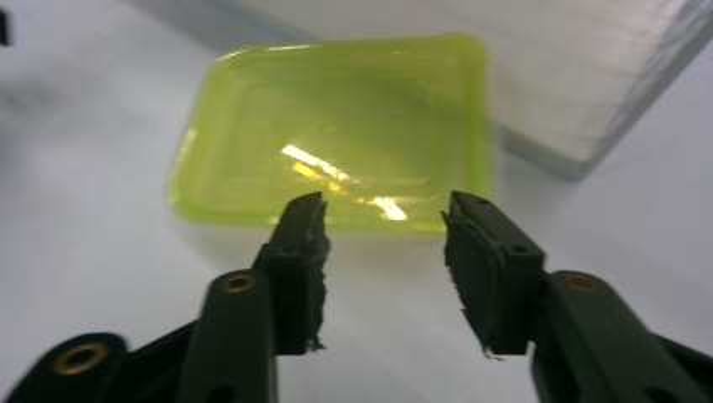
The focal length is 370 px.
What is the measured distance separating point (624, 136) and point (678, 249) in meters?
0.067

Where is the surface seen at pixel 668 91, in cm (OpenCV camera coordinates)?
(18.6, -6.5, 21.6)

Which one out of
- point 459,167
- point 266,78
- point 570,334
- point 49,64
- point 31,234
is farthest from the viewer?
point 49,64

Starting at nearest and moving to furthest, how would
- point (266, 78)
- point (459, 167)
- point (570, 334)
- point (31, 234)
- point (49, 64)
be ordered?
1. point (570, 334)
2. point (459, 167)
3. point (266, 78)
4. point (31, 234)
5. point (49, 64)

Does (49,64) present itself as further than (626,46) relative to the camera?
Yes

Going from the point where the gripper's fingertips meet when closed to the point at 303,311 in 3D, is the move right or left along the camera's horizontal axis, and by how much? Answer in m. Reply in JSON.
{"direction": "left", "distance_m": 0.019}

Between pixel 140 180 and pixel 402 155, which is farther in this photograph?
pixel 140 180

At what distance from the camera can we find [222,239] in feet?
0.724

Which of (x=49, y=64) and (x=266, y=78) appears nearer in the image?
(x=266, y=78)

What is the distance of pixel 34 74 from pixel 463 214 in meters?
0.383

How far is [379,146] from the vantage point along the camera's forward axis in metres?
0.182

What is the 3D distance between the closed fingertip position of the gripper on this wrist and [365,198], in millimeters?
57

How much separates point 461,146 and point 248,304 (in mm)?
134

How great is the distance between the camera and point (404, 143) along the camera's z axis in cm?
18.1

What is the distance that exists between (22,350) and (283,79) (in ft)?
0.704

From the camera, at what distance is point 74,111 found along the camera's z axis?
0.928ft

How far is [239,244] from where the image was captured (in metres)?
0.218

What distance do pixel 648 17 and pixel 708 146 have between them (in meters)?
0.087

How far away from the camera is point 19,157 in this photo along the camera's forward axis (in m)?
0.270

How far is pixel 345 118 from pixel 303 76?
0.036m

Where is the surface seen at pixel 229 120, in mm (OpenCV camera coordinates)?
(-68, -44, 197)

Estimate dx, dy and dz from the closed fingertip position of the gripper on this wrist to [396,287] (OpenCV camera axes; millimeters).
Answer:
(12, 39, 80)

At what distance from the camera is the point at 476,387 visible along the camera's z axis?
0.554ft

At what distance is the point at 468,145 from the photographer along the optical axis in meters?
0.168

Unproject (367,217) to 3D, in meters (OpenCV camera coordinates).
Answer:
(0.005, 0.007, 0.158)

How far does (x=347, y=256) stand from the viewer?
203mm

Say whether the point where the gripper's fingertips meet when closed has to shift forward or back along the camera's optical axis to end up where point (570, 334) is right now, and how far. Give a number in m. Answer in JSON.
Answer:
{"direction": "back", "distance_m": 0.054}
